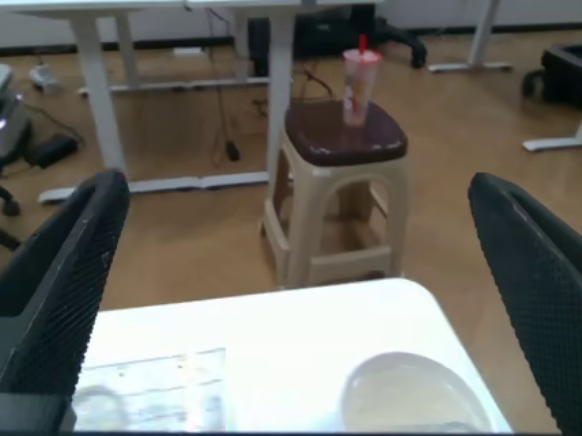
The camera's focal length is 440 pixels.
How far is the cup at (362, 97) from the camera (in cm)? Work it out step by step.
True span ≈ 18.3 cm
Endpoints: (362, 52), (362, 125)
Span in the image = 125 - 52 = 73 px
Distance from the camera = focal length * true span / span in the image = 440 * 18.3 / 73 = 110.3 cm
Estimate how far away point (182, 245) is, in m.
1.469
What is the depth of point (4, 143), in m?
1.770
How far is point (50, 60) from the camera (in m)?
2.719
